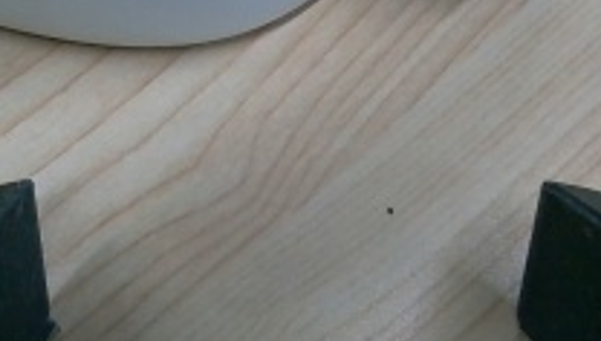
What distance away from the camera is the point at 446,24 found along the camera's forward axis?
0.14 meters

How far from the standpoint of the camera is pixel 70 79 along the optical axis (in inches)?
4.75

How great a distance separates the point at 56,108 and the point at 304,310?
0.06 meters

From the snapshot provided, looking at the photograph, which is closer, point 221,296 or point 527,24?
point 221,296

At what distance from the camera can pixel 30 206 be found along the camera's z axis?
0.09 metres

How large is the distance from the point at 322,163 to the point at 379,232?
1.7 centimetres

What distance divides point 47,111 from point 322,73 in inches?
2.10

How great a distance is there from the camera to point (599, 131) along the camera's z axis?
12.6 cm

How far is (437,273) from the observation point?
0.11 metres

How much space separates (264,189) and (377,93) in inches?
1.21

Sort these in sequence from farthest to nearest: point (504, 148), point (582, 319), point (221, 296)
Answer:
point (504, 148) → point (221, 296) → point (582, 319)

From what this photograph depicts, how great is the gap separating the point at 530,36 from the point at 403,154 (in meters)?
0.04

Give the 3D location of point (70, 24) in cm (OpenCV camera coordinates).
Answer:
(-4.3, -2.7, 11.7)

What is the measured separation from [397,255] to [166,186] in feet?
0.14

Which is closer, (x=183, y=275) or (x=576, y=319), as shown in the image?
(x=576, y=319)

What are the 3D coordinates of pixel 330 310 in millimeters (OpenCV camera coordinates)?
(5, 23, 102)

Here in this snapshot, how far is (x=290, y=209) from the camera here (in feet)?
0.36

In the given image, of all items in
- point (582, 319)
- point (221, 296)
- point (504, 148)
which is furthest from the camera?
point (504, 148)

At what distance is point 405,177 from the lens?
0.382 ft

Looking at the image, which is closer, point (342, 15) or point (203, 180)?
point (203, 180)

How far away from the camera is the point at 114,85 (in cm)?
12.1

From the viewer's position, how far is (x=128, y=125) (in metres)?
0.12

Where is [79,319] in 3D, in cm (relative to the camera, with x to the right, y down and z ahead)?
(-3.6, 2.4, 9.7)
